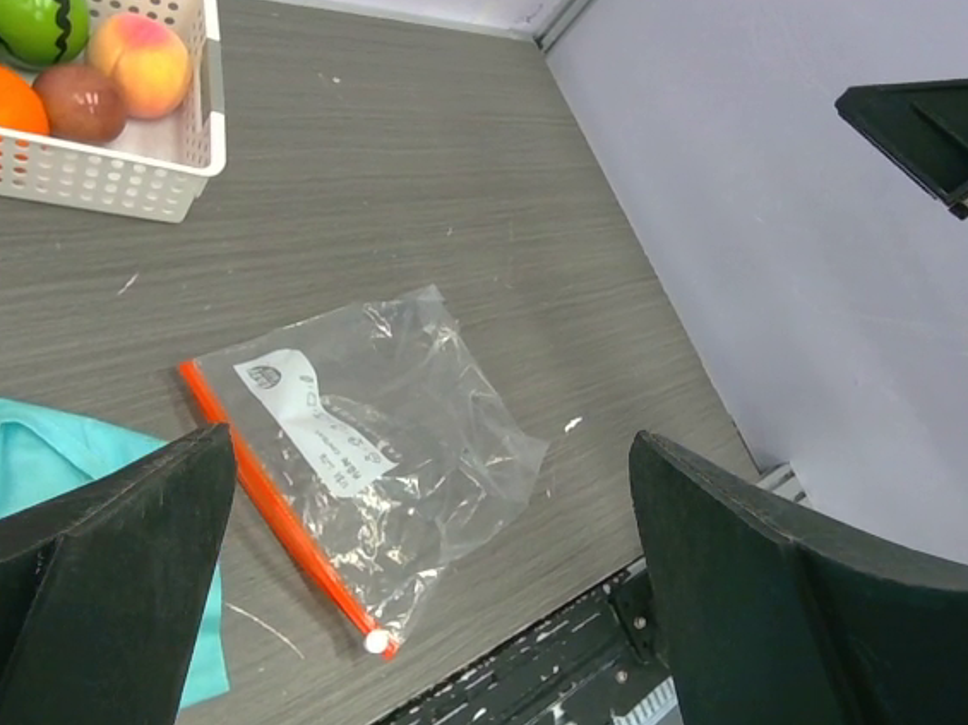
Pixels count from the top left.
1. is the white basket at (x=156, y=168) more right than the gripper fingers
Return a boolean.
False
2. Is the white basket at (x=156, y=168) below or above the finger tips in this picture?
Above
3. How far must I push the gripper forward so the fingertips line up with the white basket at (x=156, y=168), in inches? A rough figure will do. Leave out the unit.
13
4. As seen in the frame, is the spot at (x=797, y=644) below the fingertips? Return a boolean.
True
